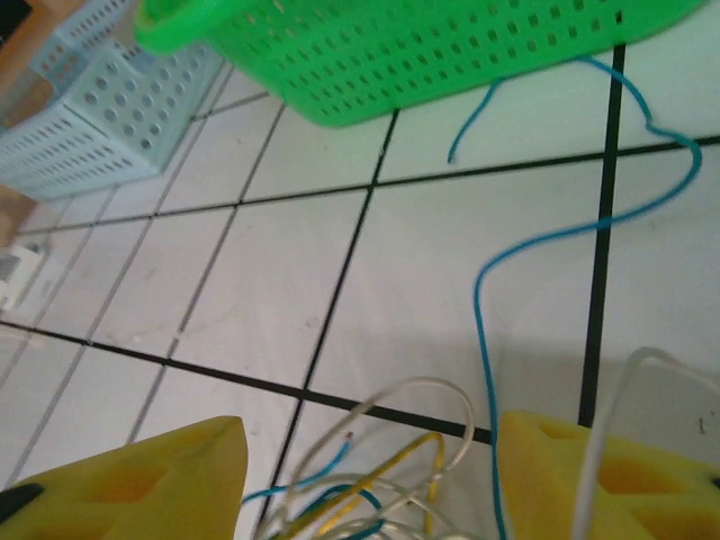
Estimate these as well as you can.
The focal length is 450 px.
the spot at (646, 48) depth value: 0.162 meters.
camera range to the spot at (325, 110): 0.226 meters.
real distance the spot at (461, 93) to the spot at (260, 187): 0.126 meters.
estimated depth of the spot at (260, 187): 0.265 meters.
